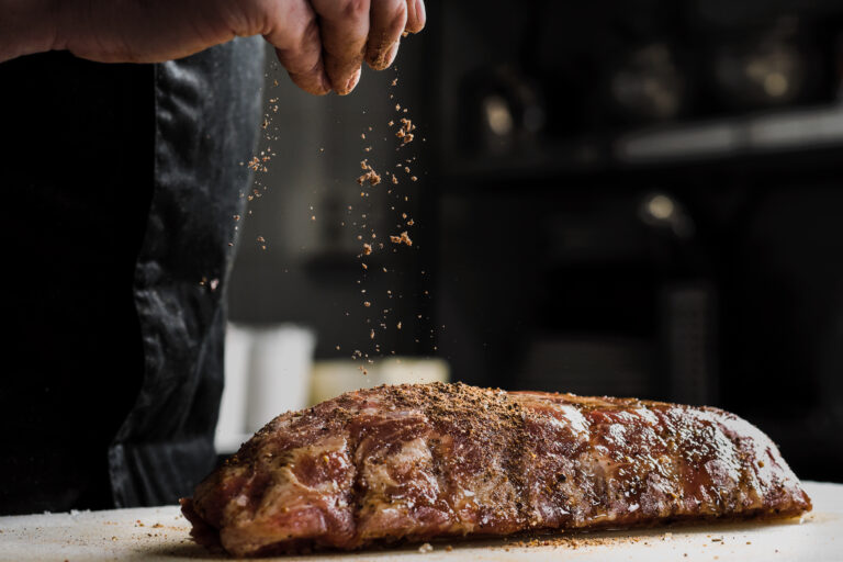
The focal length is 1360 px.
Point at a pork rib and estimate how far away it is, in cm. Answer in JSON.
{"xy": [485, 471], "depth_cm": 74.4}
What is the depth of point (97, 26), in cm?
70.8
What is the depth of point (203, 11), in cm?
70.0
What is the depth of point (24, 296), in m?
0.839
